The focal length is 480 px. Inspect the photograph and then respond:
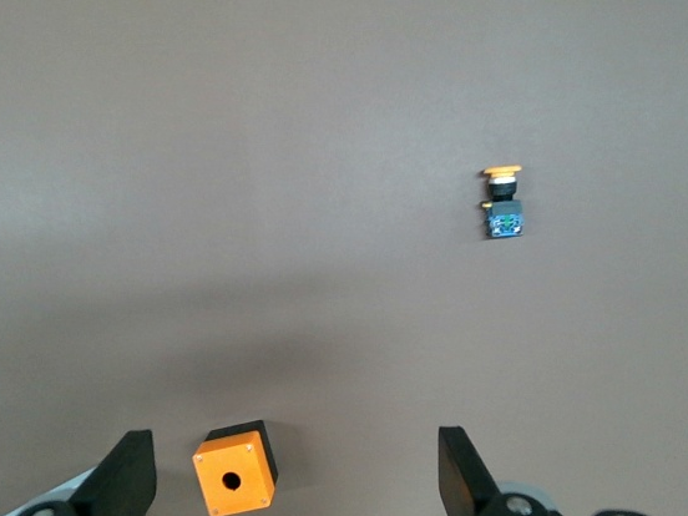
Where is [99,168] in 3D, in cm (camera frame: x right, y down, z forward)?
(-29.4, -10.7, 56.7)

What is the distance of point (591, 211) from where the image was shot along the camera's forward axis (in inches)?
21.81

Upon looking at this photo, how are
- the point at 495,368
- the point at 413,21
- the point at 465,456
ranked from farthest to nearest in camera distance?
1. the point at 495,368
2. the point at 413,21
3. the point at 465,456

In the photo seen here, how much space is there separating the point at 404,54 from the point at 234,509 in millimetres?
549

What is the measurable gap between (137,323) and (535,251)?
1.584 ft

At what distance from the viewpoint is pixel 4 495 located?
61.4cm

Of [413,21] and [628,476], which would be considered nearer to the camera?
[413,21]

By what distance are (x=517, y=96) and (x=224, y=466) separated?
1.737ft

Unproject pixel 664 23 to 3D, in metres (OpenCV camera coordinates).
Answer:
(0.347, -0.254, 0.531)

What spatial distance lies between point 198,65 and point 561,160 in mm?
428

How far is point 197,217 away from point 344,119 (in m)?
0.208

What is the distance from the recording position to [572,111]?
0.544m

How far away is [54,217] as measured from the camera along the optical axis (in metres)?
0.575

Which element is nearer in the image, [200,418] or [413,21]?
[413,21]

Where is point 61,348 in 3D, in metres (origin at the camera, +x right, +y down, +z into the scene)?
(-0.355, 0.114, 0.591)

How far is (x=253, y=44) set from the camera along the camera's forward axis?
21.55 inches

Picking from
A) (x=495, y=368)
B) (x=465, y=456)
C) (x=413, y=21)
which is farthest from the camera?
(x=495, y=368)

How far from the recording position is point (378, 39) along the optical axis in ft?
1.780

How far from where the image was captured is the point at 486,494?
115 millimetres

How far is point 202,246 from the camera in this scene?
0.572 metres

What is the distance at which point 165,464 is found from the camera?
0.601m

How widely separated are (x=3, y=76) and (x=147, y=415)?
0.447 meters
